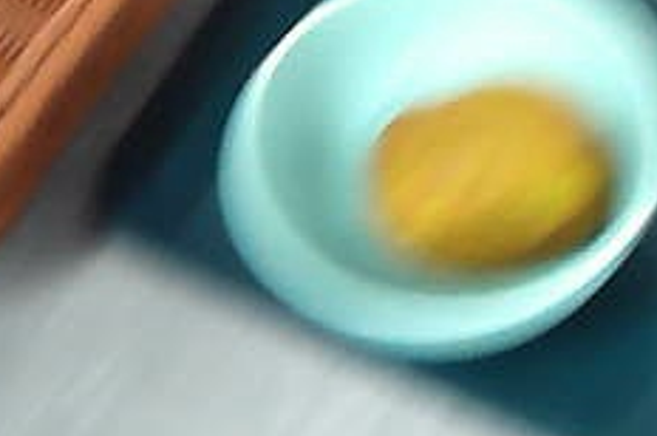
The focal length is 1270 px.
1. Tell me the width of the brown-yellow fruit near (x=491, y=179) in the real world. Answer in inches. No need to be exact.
3 inches
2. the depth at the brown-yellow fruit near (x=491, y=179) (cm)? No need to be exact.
35 centimetres
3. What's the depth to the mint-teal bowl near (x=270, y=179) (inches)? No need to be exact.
14 inches
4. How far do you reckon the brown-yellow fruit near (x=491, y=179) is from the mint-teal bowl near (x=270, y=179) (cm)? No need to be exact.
6 centimetres
